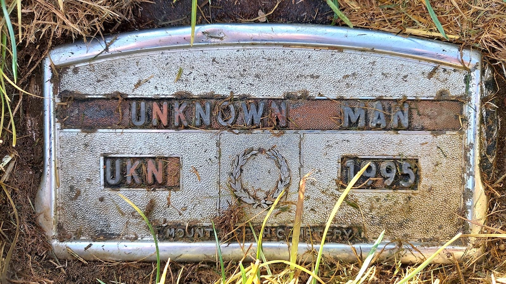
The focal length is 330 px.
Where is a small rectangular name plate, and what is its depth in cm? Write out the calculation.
Location: (261, 142)
Edge pixels: (45, 145), (479, 139)
Size in the image = √((479 − 45)² + (145 − 139)²) = 434 px
Real size ≈ 22.7 cm
Distance from the camera = focal length × real size / size in the image = 330 × 22.7 / 434 = 17.3 cm
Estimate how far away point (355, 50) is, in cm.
17.1
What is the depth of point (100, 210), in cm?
17.7
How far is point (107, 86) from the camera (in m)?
0.17
